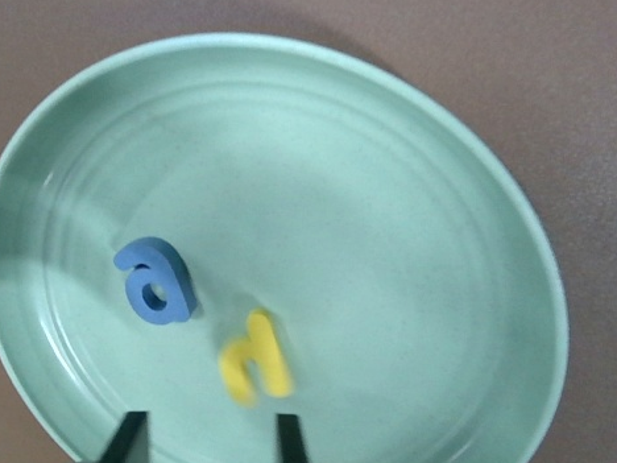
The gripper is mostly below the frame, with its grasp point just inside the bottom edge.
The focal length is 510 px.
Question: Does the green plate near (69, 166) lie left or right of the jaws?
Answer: left

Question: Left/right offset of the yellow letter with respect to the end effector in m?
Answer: right 0.016

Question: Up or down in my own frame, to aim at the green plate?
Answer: up

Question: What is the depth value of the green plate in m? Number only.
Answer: 0.179

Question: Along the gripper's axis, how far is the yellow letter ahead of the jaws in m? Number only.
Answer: 0.034

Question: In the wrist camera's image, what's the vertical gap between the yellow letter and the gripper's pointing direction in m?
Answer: up 0.023

